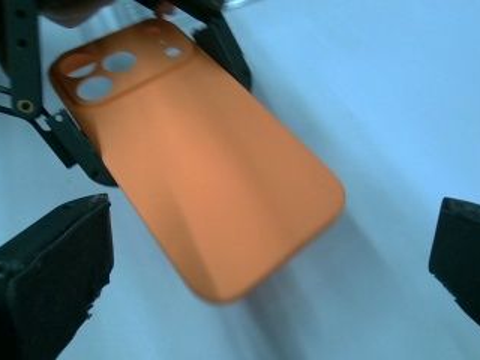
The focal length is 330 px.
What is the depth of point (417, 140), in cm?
21.8
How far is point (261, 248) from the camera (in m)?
0.123
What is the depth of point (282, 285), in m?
0.178
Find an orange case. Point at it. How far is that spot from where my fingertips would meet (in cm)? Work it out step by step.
Where the fingertips would meet: at (264, 199), depth ≈ 11.2 cm
Orange case: at (234, 195), depth ≈ 13.5 cm
Ahead = object depth − fingertip depth = 13.5 − 11.2 = 2.3 cm
Right of the fingertips ≈ -1.0 cm
Down from the fingertips ≈ 0.0 cm
Distance = √(ahead² + right² + down²) = √(2.3² + (-1.0)² + 0.0²) = 2.5 cm
